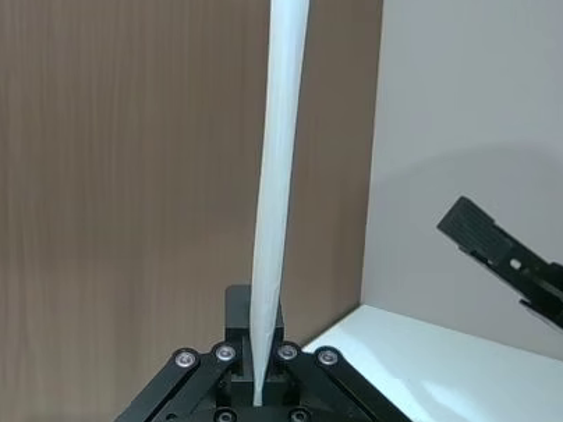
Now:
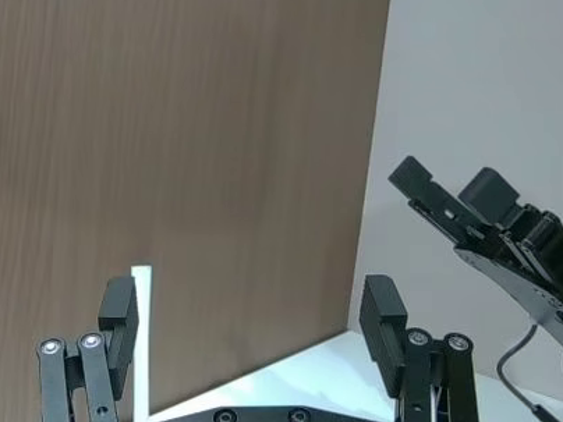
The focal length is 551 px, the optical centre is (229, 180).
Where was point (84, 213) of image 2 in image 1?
[58, 255]
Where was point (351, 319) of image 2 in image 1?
[365, 291]
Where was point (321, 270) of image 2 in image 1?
[329, 251]
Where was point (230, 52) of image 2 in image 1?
[212, 33]
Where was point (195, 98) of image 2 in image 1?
[176, 95]
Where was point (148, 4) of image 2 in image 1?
out of view
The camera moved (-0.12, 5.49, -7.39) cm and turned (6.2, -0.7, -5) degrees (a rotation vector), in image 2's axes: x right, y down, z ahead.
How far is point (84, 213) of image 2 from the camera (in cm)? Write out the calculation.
Match in image 1: (58, 255)
Lens distortion: small
Corrected for the turn = (58, 255) rotated by (-6.2, 0.7, 5) degrees = (54, 301)
Disparity in y = 301 − 213 = 88 px
Pixels from centre = 301 − 180 = 121 px
Depth = (focal length × move down − pixels from centre × move ahead) / disparity = (551 × 5.49 − 121 × (-7.39)) / 88 = (3024.99 − (-894.19)) / 88 = 3919.18 / 88 = 44.5 cm
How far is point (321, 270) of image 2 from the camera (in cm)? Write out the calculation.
Match in image 1: (329, 251)
Lens distortion: small
Corrected for the turn = (329, 251) rotated by (-6.2, 0.7, 5) degrees = (329, 322)
Disparity in y = 322 − 270 = 52 px
Pixels from centre = 322 − 180 = 142 px
Depth = (focal length × move down − pixels from centre × move ahead) / disparity = (551 × 5.49 − 142 × (-7.39)) / 52 = (3024.99 − (-1049.38)) / 52 = 4074.37 / 52 = 78.4 cm
